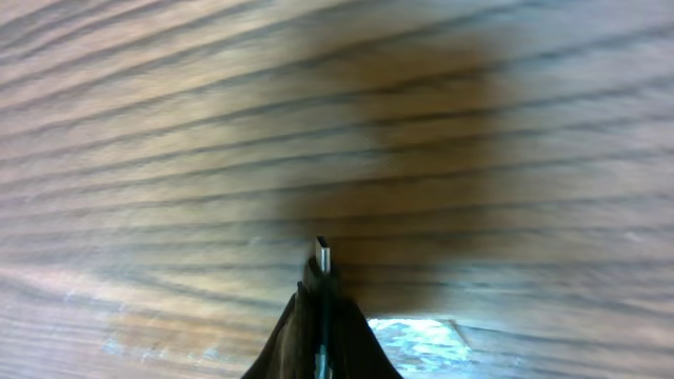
Q1. the spot at (459, 231) further than 1.5 in from cam
Write 1 for yes and 0 for no.
A1. 1

Q2. What's the z-distance of the spot at (504, 258) from the camera? Tell me briefly.
A2. 3.4 in.

Q3. need distance the spot at (163, 254) to the spot at (115, 63)
Tell me briefly.
A3. Looks like 2.3 in.

Q4. Which has more distance from the camera: the spot at (634, 96) or the spot at (163, 254)? Answer in a sentence.
A4. It's the spot at (163, 254).

